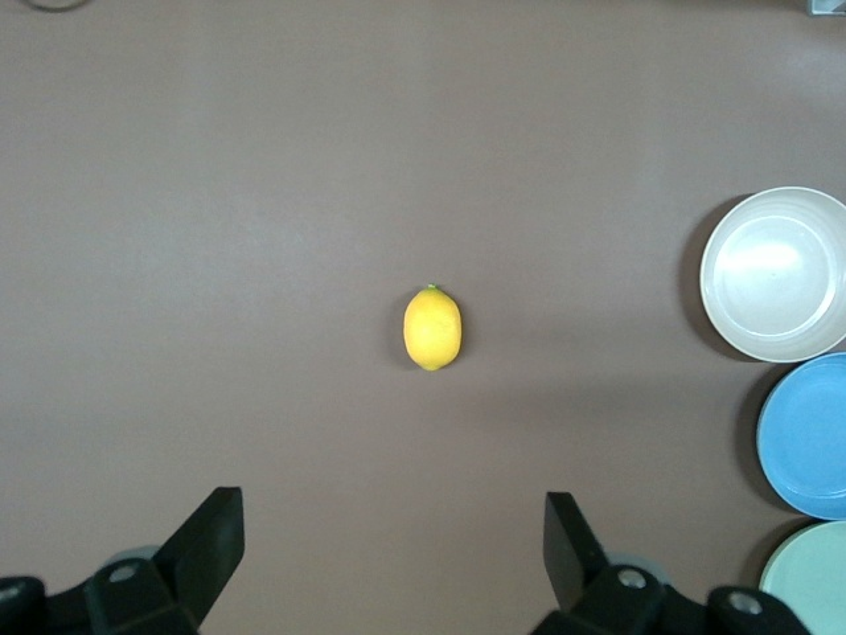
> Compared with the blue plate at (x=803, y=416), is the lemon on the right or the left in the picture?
Left.
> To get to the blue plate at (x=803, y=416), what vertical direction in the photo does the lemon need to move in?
Down.
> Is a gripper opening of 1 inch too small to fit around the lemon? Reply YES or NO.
YES.
